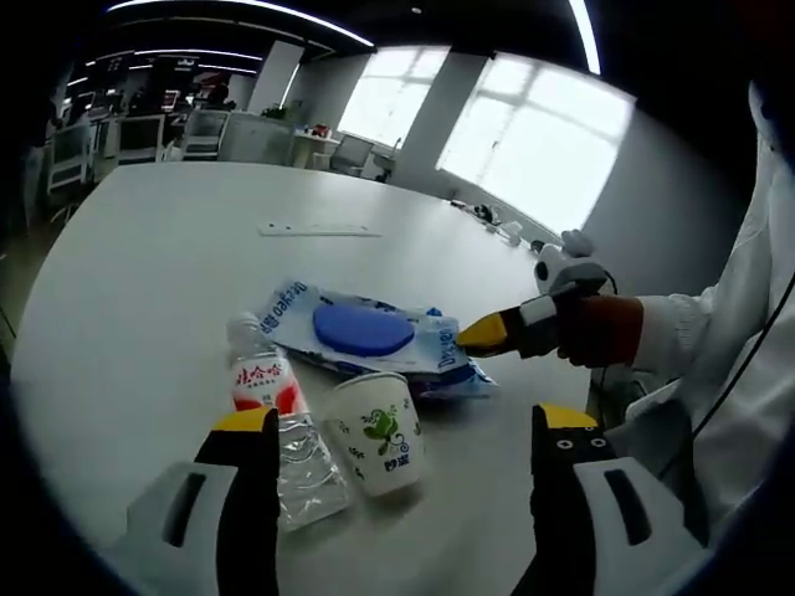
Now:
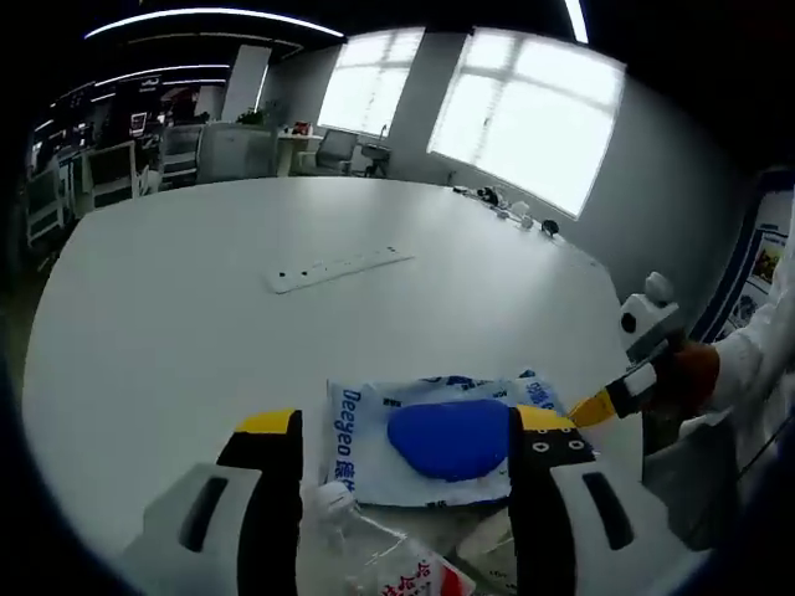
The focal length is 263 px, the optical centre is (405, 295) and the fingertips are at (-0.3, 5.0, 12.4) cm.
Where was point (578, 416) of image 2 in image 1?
[468, 334]
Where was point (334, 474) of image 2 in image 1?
[263, 320]
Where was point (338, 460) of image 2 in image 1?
[270, 314]
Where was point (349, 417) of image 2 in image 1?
[292, 296]
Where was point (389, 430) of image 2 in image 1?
[315, 312]
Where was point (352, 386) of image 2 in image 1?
[303, 281]
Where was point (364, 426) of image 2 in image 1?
[300, 306]
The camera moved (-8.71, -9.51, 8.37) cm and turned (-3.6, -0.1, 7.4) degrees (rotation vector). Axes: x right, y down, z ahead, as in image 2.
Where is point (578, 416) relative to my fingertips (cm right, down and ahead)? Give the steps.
Same point in image 1: (468, 334)
Lens distortion: too large to triangulate
Depth ≈ 16.7 cm
Right of the camera ≈ 14.4 cm
Down from the camera ≈ 10.1 cm
Offset = (right, down, depth) − fingertips = (14.4, 10.1, 16.7) − (-0.3, 5.0, 12.4) = (14.7, 5.1, 4.3) cm
Between the fingers? no
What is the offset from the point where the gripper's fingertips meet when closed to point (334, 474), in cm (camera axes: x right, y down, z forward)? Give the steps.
Same point in image 1: (263, 320)
Lens distortion: too large to triangulate
Depth ≈ 14.9 cm
Right of the camera ≈ -5.0 cm
Down from the camera ≈ 12.7 cm
Offset = (right, down, depth) − fingertips = (-5.0, 12.7, 14.9) − (-0.3, 5.0, 12.4) = (-4.7, 7.7, 2.5) cm
Between the fingers? no
